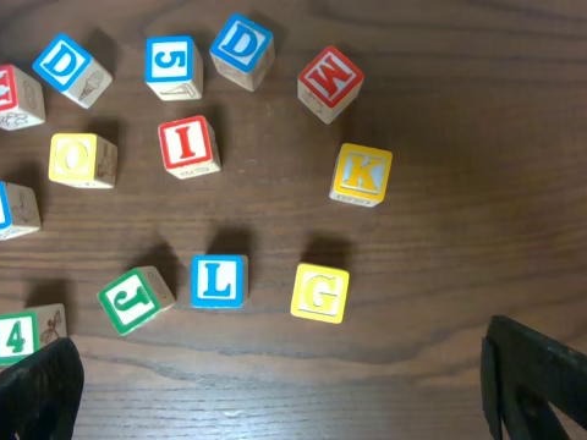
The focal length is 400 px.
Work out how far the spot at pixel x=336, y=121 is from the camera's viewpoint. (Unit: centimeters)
27.0 centimeters from the camera.
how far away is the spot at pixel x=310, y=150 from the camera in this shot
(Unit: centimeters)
Close to 26.9 centimeters.
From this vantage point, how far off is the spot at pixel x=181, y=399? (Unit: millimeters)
The depth is 255 millimeters.
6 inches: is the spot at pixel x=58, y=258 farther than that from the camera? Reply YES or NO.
YES
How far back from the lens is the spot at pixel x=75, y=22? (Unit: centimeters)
It's 27.7 centimeters away.
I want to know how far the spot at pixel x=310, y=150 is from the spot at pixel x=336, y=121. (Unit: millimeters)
approx 27 millimeters
